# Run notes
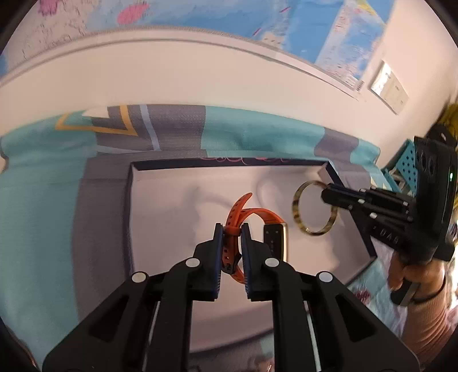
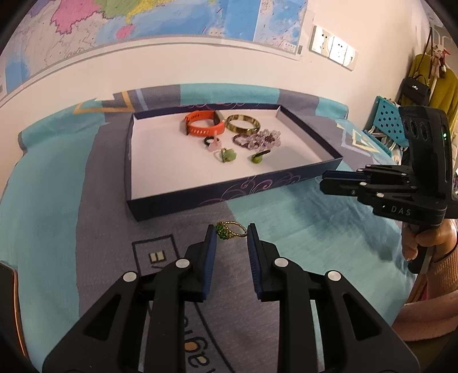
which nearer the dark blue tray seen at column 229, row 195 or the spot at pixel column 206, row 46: the dark blue tray seen at column 229, row 195
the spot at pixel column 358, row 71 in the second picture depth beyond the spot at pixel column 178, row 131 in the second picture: 18.1 cm
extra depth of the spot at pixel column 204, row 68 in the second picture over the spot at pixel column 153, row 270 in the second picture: 19.3 cm
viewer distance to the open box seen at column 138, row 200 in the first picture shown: 16.8 cm
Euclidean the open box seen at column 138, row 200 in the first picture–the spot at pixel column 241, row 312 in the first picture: 15.3 cm
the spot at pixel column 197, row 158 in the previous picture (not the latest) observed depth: 19.0 cm
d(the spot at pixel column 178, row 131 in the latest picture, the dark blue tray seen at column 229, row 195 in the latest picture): 14.7 cm
